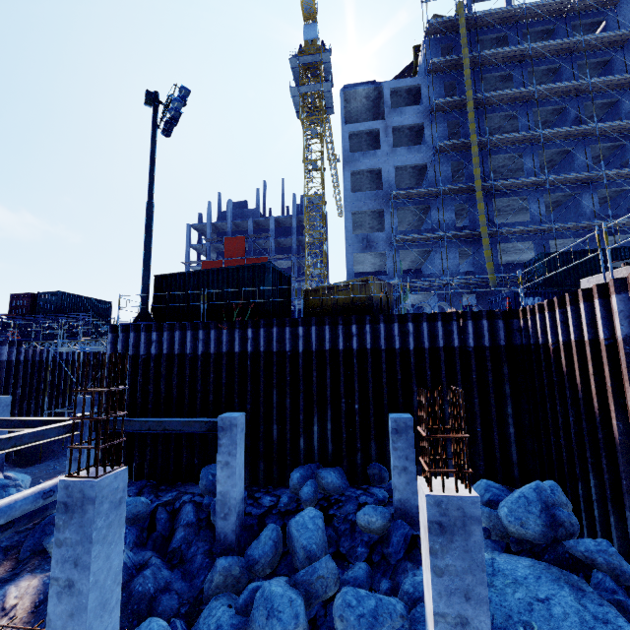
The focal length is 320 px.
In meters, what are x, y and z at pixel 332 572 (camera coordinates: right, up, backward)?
(0.39, -5.84, -7.14)

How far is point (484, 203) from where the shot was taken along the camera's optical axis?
88.9 ft

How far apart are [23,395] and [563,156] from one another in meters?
47.0

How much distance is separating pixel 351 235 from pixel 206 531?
24.3 meters

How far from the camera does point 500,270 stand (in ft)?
85.8

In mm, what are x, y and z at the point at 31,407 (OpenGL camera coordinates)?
(-19302, -6277, -21484)

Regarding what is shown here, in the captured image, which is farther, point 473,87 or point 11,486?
point 473,87

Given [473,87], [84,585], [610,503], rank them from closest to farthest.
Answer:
[84,585] < [610,503] < [473,87]

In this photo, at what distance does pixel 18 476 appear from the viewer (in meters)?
14.8

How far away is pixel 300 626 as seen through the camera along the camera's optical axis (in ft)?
20.0

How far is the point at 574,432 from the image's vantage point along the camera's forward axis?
26.8ft

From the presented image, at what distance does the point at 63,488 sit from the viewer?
175 inches

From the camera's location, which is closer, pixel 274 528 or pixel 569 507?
pixel 569 507

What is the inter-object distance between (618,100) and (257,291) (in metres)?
36.8

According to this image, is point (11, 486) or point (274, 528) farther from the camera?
point (11, 486)

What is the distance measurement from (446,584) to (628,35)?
4224cm

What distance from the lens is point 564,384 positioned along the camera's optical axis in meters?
8.68

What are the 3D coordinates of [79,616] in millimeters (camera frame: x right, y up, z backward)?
(-3117, -3988, -4164)

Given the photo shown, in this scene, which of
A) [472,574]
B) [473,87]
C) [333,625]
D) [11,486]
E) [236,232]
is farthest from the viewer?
[236,232]

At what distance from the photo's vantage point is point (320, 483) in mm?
10219

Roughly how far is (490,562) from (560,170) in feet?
116

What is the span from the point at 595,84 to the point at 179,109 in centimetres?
3273

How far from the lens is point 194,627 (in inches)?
272
